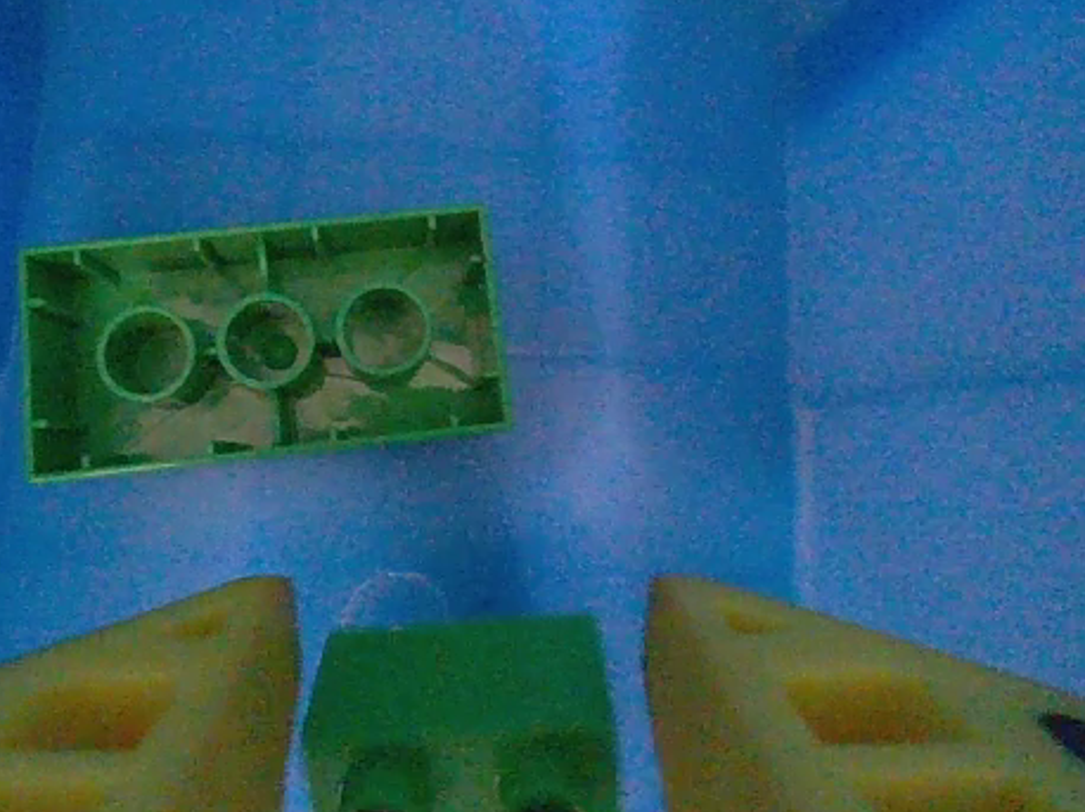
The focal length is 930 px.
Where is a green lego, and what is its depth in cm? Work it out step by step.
Position in the image: (467, 730)
Edges: (304, 727), (612, 727)
Span in pixels = 612 − 304 = 308 px
Actual span ≈ 2.9 cm
Depth = focal length × actual span ÷ span in pixels = 930 × 2.9 ÷ 308 = 8.8 cm
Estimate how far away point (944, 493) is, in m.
0.11
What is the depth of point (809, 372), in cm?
14.8
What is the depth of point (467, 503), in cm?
14.4
